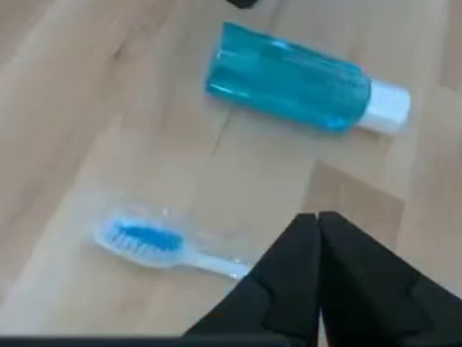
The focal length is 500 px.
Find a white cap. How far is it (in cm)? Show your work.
Position in the image: (387, 113)
Opposite edges: (378, 132), (394, 85)
Size in pixels = √((394 − 378)² + (132 − 85)²) = 50 px
Physical size ≈ 2.2 cm
Distance = focal length × physical size / size in pixels = 500 × 2.2 / 50 = 22.0 cm
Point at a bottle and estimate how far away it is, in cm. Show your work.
Position in the image: (308, 87)
Opposite edges: (215, 56), (405, 120)
Size in pixels = √((405 − 215)² + (120 − 56)²) = 200 px
Physical size ≈ 9.0 cm
Distance = focal length × physical size / size in pixels = 500 × 9.0 / 200 = 22.5 cm
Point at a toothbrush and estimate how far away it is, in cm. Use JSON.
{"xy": [147, 244], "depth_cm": 16.7}
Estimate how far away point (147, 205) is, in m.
0.192
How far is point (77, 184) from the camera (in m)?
0.187
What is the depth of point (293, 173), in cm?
21.8
